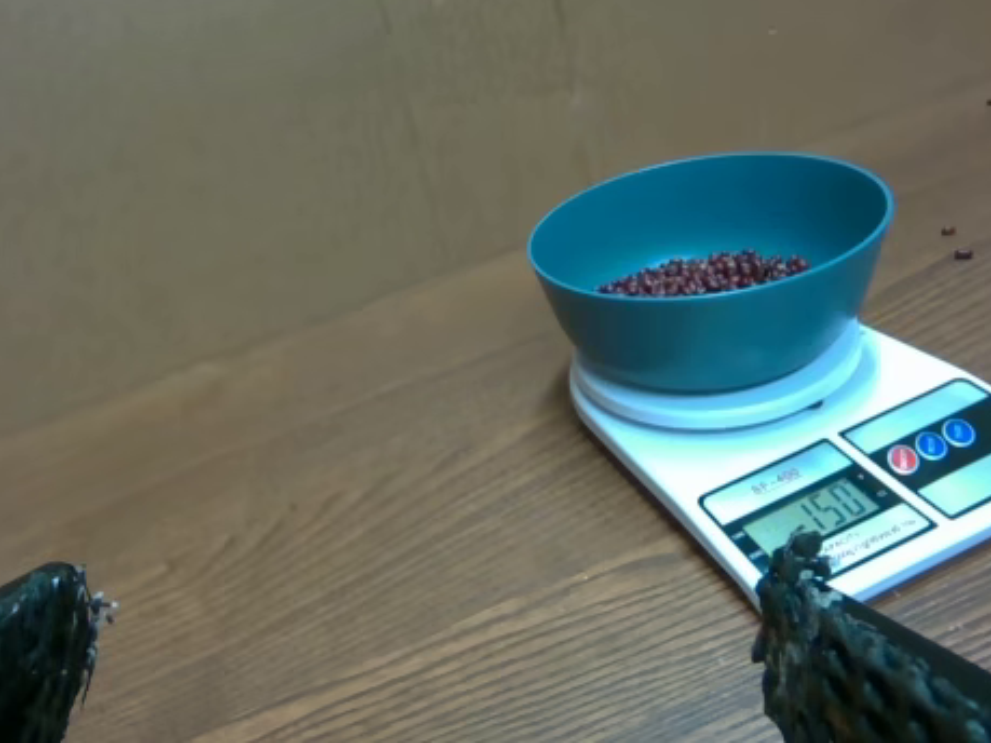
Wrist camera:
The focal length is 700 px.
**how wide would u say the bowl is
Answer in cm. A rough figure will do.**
14 cm

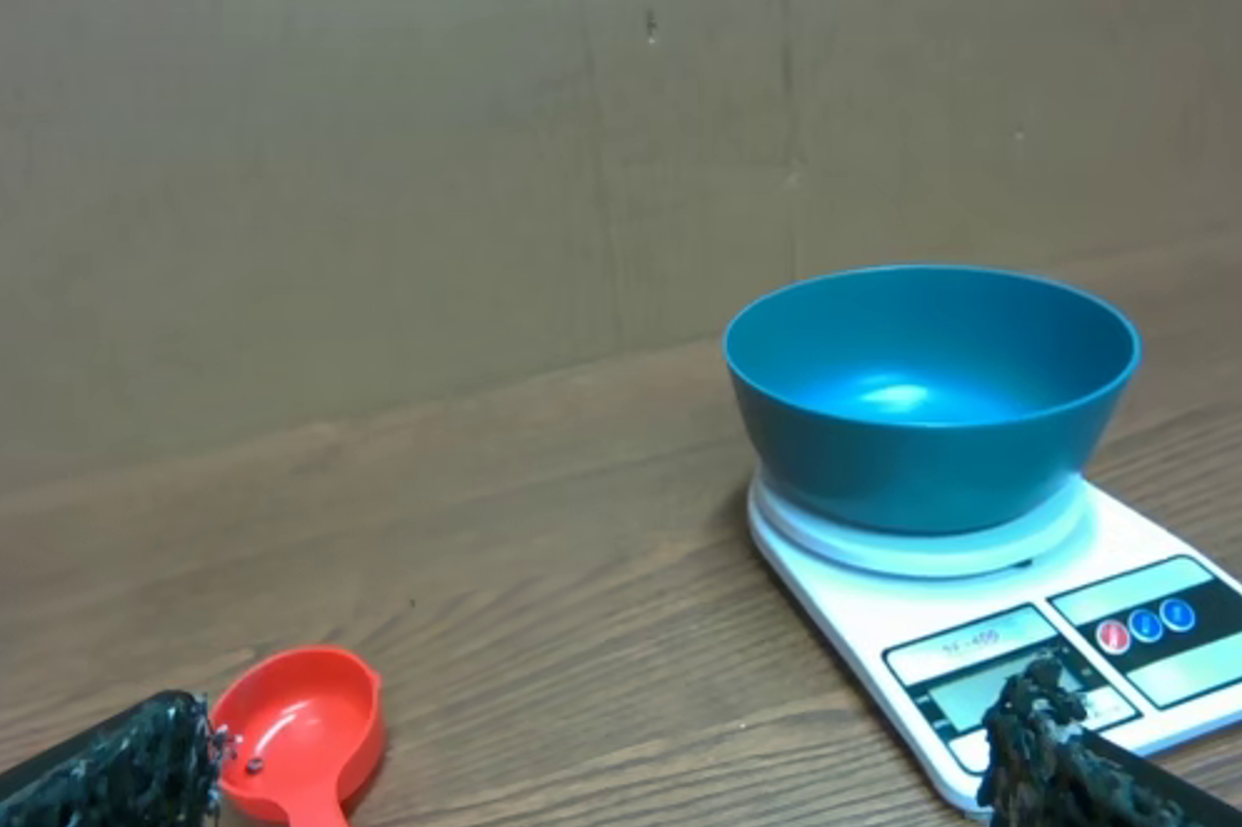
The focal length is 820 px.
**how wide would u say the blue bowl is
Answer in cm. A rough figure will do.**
13 cm

